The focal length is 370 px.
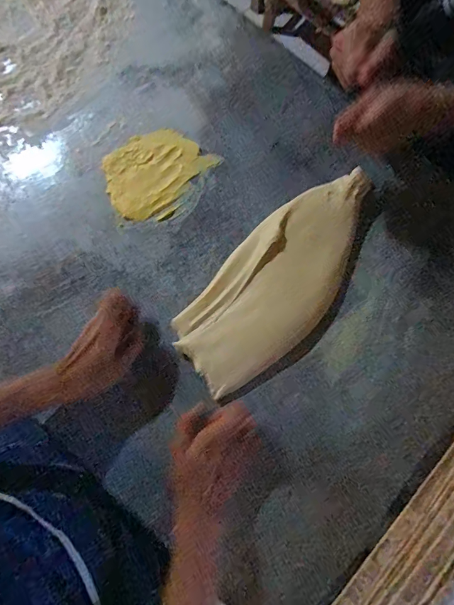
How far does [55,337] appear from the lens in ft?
1.554

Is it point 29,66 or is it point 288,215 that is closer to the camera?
point 288,215

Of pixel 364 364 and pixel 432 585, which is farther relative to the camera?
pixel 364 364

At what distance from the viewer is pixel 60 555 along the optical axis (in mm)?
372

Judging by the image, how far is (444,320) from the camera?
20.12 inches

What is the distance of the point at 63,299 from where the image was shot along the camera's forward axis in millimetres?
479

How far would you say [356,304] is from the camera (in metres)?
0.499

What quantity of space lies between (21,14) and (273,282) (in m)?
0.558

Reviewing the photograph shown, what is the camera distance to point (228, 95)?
53.3 cm

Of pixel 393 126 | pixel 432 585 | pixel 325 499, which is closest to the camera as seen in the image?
pixel 432 585

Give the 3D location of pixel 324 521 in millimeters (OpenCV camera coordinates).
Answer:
(120, 271, 454)

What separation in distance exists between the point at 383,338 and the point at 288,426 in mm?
175

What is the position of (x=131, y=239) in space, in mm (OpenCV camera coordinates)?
(-130, -86, 496)

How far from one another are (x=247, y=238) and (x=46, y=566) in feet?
1.392

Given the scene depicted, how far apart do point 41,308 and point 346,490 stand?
1.484ft

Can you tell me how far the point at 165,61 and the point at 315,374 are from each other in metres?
0.504

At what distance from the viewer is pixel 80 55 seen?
54.4 cm

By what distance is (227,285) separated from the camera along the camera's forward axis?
0.473 metres

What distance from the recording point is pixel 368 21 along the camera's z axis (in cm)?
41.9

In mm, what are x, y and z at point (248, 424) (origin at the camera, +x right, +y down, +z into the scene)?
(25, 140, 420)

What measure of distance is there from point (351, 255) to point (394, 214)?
4.00 inches

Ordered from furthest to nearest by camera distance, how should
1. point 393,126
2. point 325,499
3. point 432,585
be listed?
point 393,126
point 325,499
point 432,585

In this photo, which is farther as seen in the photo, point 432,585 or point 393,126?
point 393,126
